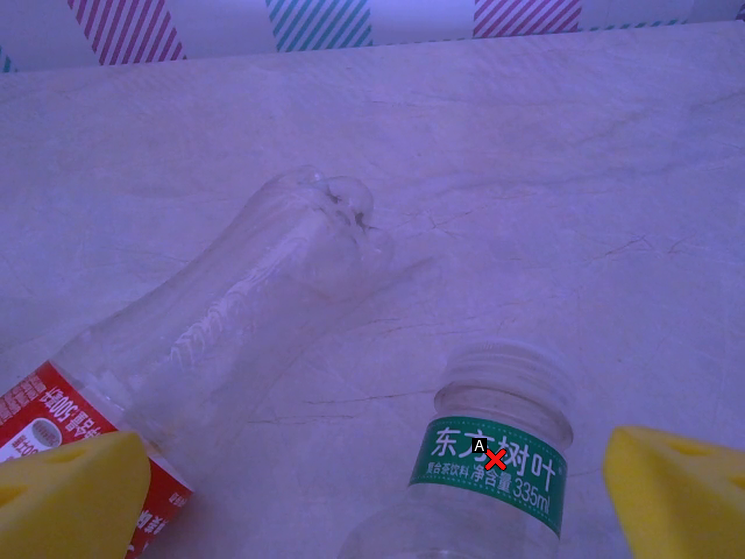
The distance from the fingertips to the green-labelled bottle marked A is 36 mm.
